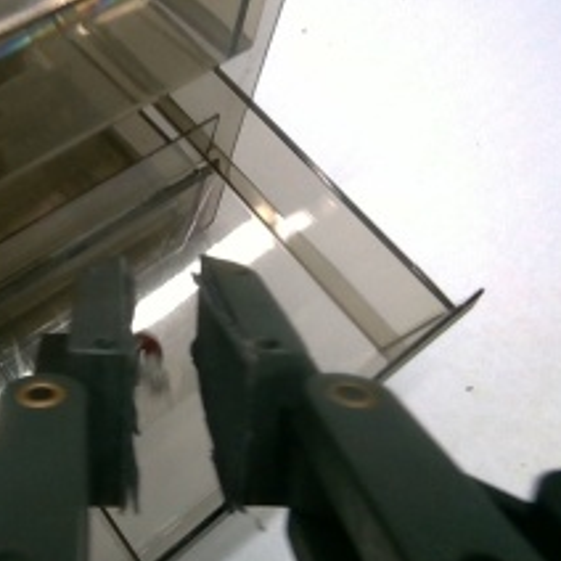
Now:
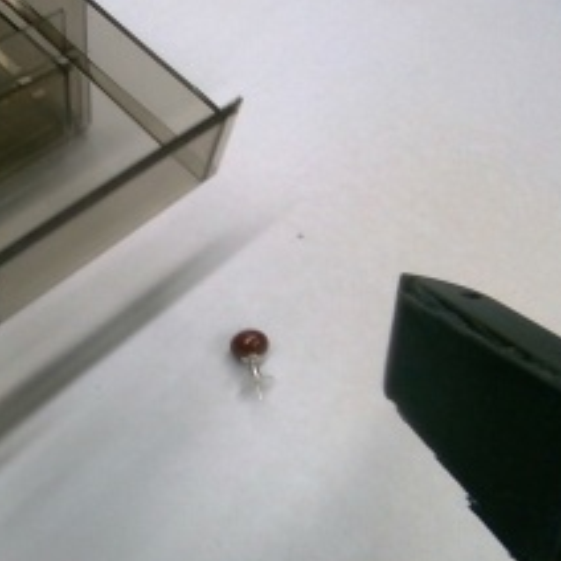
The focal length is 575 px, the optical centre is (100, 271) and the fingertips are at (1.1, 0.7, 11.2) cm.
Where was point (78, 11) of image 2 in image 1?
[234, 114]
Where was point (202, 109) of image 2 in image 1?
[431, 305]
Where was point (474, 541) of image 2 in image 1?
out of view
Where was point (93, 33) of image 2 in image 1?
[248, 137]
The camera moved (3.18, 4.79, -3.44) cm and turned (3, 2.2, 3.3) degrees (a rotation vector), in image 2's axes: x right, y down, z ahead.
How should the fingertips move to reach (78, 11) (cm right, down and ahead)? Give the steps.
Match in image 1: (234, 114)
Lens distortion: small
Without the rotation = (234, 114) rotated by (-3, -2.2, -3.3) degrees = (201, 140)
Shift in y = 140 − 11 = 129 px
Pixels from centre = 140 − 271 = -131 px
Depth = (focal length × move down − pixels from centre × move ahead) / shift = (575 × 4.79 − (-131) × (-3.44)) / 129 = (2754.25 − 450.64) / 129 = 2303.61 / 129 = 17.9 cm
Right of the camera = (x − centre x) × depth / focal length = (78 − 100) × 17.9 / 575 = -0.7 cm
Down from the camera = (y − centre y) × depth / focal length = (11 − 271) × 17.9 / 575 = -8.1 cm
Offset = (right, down, depth) − fingertips = (-0.7, -8.1, 17.9) − (1.1, 0.7, 11.2) = (-1.8, -8.8, 6.7) cm
Would the fingertips close on that exact spot? no
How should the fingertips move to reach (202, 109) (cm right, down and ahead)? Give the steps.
Match in image 1: (431, 305)
Lens distortion: small
Without the rotation = (431, 305) rotated by (-3, -2.2, -3.3) degrees = (406, 316)
Shift in y = 316 − 109 = 207 px
Pixels from centre = 316 − 271 = 45 px
Depth = (focal length × move down − pixels from centre × move ahead) / shift = (575 × 4.79 − 45 × (-3.44)) / 207 = (2754.25 − (-154.8)) / 207 = 2909.05 / 207 = 14.1 cm
Right of the camera = (x − centre x) × depth / focal length = (202 − 100) × 14.1 / 575 = 2.5 cm
Down from the camera = (y − centre y) × depth / focal length = (109 − 271) × 14.1 / 575 = -4.0 cm
Offset = (right, down, depth) − fingertips = (2.5, -4.0, 14.1) − (1.1, 0.7, 11.2) = (1.4, -4.7, 2.9) cm
Would the fingertips close on that exact spot? no
